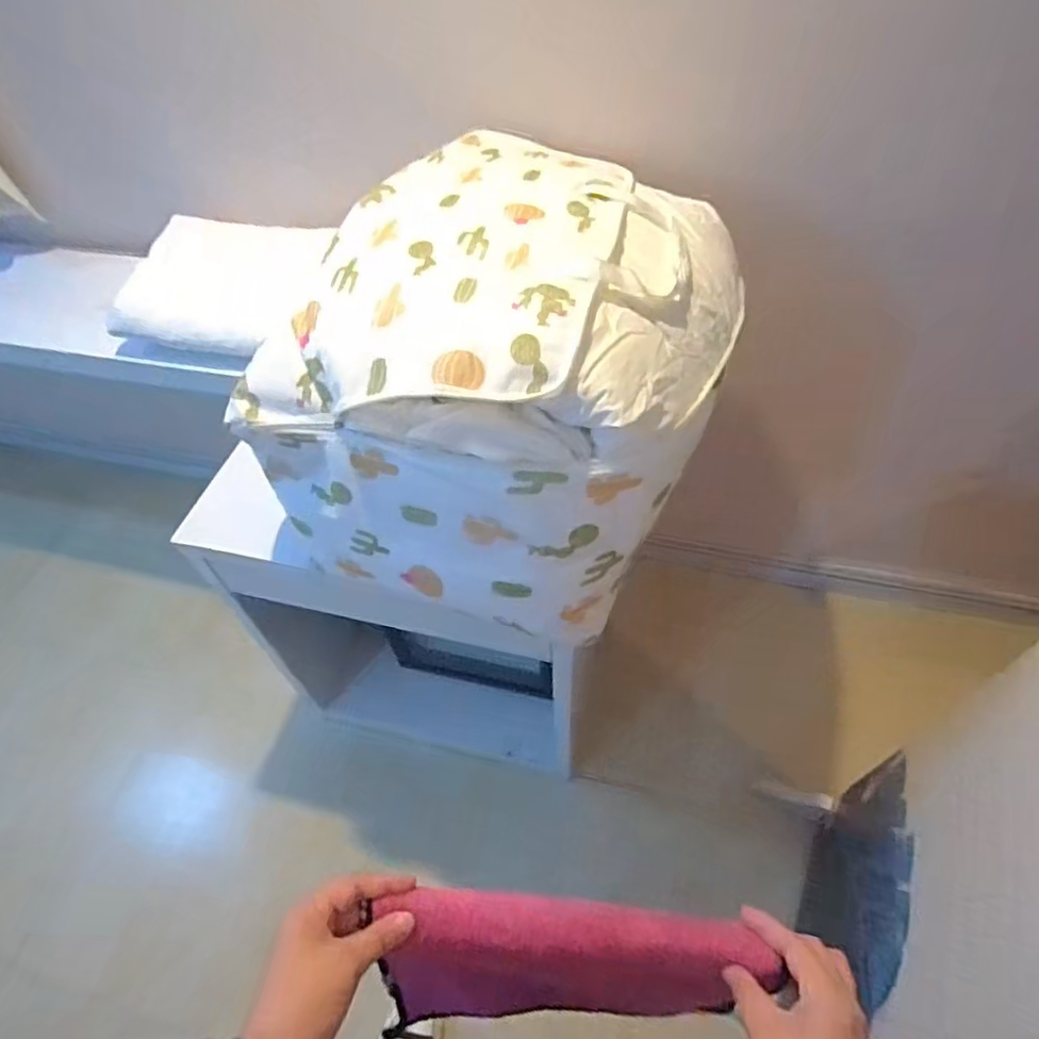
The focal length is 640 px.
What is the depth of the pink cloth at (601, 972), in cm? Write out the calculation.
Edges: (381, 978), (772, 948)
Physical size ≈ 30.7 cm
Size in the image = √((772 − 381)² + (978 − 948)²) = 392 px
Depth = focal length × physical size / size in the image = 640 × 30.7 / 392 = 50.1 cm
